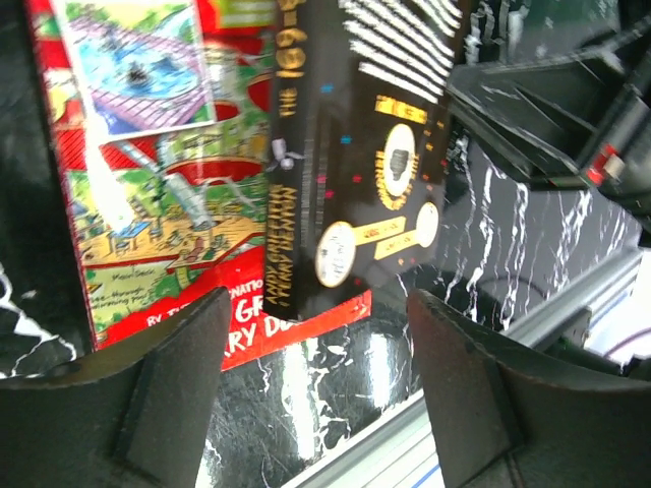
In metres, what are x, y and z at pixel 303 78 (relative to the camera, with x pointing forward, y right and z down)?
(0.110, -0.007, -0.047)

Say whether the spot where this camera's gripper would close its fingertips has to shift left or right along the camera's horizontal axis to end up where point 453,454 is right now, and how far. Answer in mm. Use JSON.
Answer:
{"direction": "right", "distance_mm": 34}

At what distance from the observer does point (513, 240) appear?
338 mm

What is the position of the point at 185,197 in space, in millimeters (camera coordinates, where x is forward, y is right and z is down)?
(136, -49, -17)

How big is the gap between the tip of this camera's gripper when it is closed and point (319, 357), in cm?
8.9

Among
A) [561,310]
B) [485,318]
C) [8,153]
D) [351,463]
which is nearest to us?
[8,153]

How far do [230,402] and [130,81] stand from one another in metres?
0.15

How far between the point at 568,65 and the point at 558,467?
21.8 cm

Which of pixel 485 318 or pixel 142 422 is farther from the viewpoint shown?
pixel 485 318

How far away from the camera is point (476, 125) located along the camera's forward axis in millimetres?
219

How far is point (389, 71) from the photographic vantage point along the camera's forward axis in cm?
14.0

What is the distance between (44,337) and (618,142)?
271 millimetres

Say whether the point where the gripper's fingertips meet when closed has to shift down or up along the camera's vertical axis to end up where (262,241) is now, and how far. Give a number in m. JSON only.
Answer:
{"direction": "up", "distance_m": 0.022}

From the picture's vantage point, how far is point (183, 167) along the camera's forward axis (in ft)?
0.44

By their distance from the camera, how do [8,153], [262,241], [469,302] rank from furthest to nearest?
[469,302] → [262,241] → [8,153]

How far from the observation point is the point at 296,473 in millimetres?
243

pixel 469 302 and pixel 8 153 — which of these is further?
pixel 469 302

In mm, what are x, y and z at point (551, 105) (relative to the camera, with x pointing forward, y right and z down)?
(208, 119, -76)

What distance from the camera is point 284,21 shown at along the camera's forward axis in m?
0.11

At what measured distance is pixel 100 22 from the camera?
0.357 feet

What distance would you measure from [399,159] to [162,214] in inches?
3.66

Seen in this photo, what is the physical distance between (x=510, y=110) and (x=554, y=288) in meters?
0.29

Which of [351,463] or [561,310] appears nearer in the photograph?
[351,463]

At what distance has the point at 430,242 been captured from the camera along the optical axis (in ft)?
0.70

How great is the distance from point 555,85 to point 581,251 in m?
0.31

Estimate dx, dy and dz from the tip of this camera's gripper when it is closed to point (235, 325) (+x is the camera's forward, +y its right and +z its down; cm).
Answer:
(1.2, -3.5, 1.2)

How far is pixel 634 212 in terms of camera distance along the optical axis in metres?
0.24
